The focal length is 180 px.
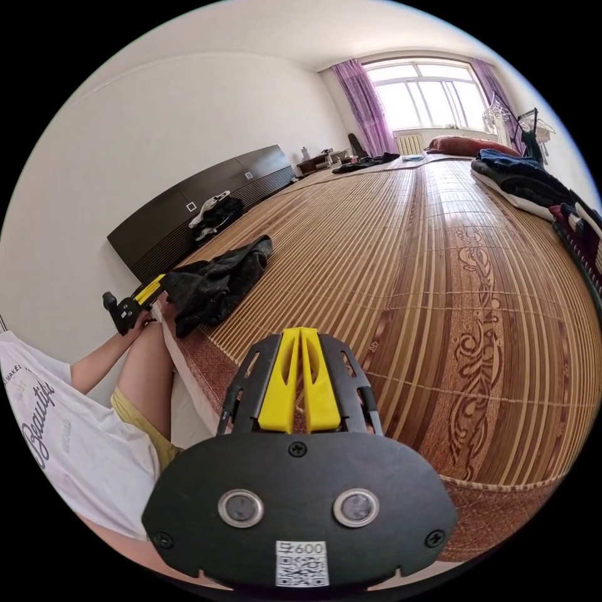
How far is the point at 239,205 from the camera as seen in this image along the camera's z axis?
1.218m

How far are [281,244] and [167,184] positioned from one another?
5.430 ft

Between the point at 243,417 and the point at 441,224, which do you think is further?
the point at 441,224

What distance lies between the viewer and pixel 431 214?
288 mm

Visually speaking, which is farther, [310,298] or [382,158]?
[382,158]

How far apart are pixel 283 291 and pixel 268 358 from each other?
222mm

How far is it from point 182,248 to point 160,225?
0.300 meters

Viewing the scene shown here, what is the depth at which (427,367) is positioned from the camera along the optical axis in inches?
5.33

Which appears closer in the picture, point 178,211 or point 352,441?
point 352,441

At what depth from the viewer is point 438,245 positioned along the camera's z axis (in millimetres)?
226

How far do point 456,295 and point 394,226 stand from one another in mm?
212

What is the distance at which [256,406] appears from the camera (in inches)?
2.48

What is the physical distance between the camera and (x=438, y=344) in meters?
0.143

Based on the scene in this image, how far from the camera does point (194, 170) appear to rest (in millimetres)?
1223

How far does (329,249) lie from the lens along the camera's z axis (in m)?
0.338

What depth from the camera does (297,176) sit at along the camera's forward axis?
6.963 feet

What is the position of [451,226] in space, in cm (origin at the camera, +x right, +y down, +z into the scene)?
(27.9, -15.4, 23.9)

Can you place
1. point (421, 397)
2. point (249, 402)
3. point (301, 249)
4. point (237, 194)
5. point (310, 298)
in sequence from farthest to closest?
point (237, 194), point (301, 249), point (310, 298), point (421, 397), point (249, 402)

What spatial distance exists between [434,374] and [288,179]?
2573mm

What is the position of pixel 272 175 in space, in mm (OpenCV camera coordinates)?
(-378, -1646, 1813)

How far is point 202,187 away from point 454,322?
2.008 meters

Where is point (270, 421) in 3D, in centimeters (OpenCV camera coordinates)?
(-1.2, 4.2, 5.8)

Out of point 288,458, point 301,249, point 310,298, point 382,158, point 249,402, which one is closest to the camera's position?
point 288,458
